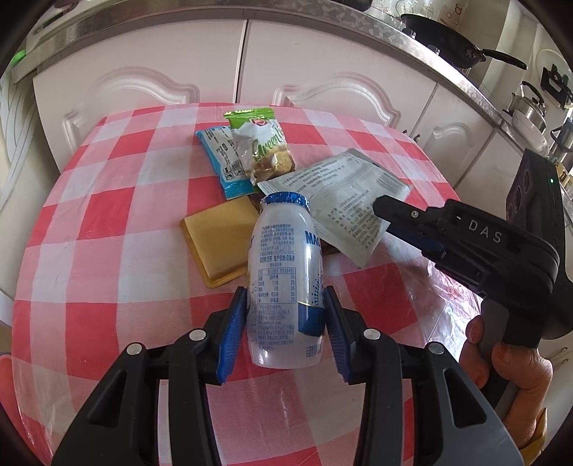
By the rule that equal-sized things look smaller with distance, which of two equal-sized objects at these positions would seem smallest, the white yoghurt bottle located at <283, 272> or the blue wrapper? the blue wrapper
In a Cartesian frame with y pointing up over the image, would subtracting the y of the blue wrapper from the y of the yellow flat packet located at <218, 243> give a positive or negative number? negative
